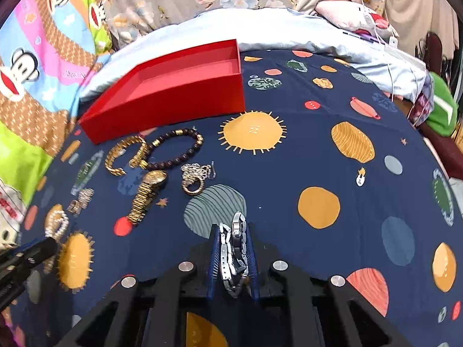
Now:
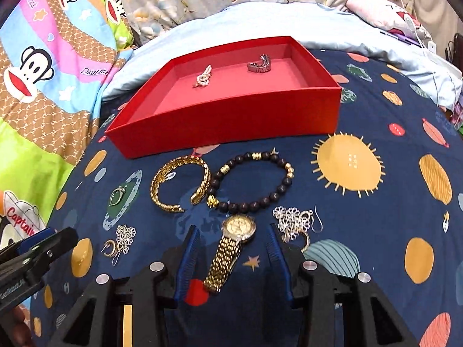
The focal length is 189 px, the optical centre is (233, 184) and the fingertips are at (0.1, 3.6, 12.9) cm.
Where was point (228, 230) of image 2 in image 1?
[146, 178]
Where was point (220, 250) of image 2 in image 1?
[139, 192]
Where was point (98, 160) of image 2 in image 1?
[73, 147]
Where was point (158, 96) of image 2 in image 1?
[121, 95]
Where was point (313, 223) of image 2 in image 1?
[209, 173]
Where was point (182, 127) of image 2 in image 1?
[129, 116]
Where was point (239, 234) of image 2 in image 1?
[153, 180]
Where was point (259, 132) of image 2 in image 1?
[184, 115]
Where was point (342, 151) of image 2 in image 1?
[247, 123]
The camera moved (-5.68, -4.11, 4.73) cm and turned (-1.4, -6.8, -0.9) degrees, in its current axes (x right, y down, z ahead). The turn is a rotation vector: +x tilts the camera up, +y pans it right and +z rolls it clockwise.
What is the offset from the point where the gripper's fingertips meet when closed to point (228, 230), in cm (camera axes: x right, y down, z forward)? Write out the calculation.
Match in image 1: (146, 178)
Lens distortion: small
Corrected for the turn = (146, 178) rotated by (1.4, 6.8, 0.9) degrees = (172, 173)
Shift in y = 173 − 230 = -57 px
Pixels from centre = 173 − 184 = -11 px
Depth = (focal length × move down − pixels from centre × move ahead) / shift = (189 × (-4.11) − (-11) × 4.73) / (-57) = (-776.79 − (-52.03)) / (-57) = -724.76 / (-57) = 12.7 cm
Right of the camera = (x − centre x) × depth / focal length = (228 − 233) × 12.7 / 189 = -0.3 cm
Down from the camera = (y − centre y) × depth / focal length = (230 − 184) × 12.7 / 189 = 3.1 cm
Offset = (right, down, depth) − fingertips = (-0.3, 3.1, 12.7) − (0.1, 3.6, 12.9) = (-0.4, -0.5, -0.2) cm
Between the fingers? yes
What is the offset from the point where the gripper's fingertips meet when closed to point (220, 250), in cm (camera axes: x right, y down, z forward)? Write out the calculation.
Match in image 1: (139, 192)
Lens distortion: small
Corrected for the turn = (139, 192) rotated by (1.4, 6.8, 0.9) degrees = (166, 186)
Shift in y = 186 − 250 = -64 px
Pixels from centre = 186 − 184 = 2 px
Depth = (focal length × move down − pixels from centre × move ahead) / shift = (189 × (-4.11) − 2 × 4.73) / (-64) = (-776.79 − 9.46) / (-64) = -786.25 / (-64) = 12.3 cm
Right of the camera ≈ -0.9 cm
Down from the camera ≈ 4.5 cm
Offset = (right, down, depth) − fingertips = (-0.9, 4.5, 12.3) − (0.1, 3.6, 12.9) = (-1.0, 0.9, -0.6) cm
Between the fingers? yes
